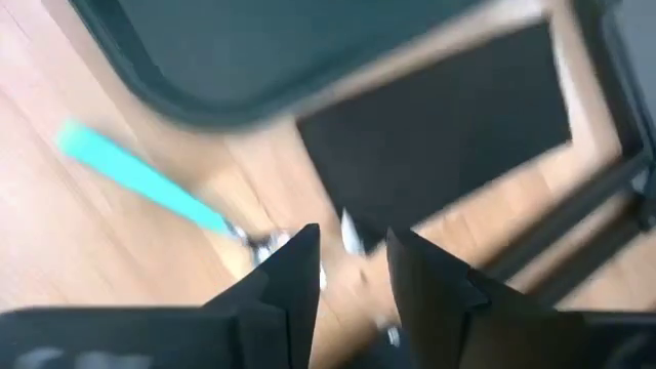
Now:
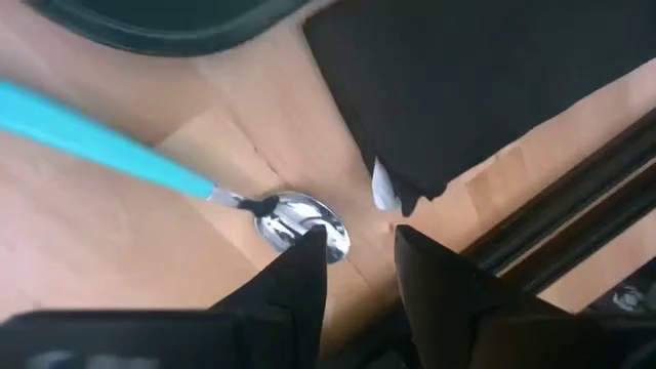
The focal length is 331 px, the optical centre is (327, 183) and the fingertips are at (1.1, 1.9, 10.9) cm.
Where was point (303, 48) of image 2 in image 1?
[298, 138]
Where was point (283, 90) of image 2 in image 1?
[281, 163]
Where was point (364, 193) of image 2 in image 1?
[338, 243]
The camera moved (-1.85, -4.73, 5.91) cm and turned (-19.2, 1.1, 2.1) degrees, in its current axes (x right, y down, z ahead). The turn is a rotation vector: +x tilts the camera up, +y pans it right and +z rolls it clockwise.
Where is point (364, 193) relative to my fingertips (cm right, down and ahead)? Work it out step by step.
Same point in image 1: (338, 243)
Lens distortion: small
Without the rotation = (338, 243) rotated by (19.2, -1.1, -2.1) degrees = (332, 131)
Shift in y = 131 - 193 = -62 px
Pixels from centre = 131 - 183 = -52 px
Depth = (focal length * move down - pixels from centre * move ahead) / shift = (331 * (-4.73) - (-52) * 5.91) / (-62) = (-1565.63 - (-307.32)) / (-62) = -1258.31 / (-62) = 20.3 cm
Right of the camera = (x - centre x) * depth / focal length = (364 - 327) * 20.3 / 331 = 2.3 cm
Down from the camera = (y - centre y) * depth / focal length = (193 - 183) * 20.3 / 331 = 0.6 cm
From the fingertips = (right, down, depth) - fingertips = (2.3, 0.6, 20.3) - (1.1, 1.9, 10.9) = (1.2, -1.3, 9.4) cm
Would the fingertips close on that exact spot? no
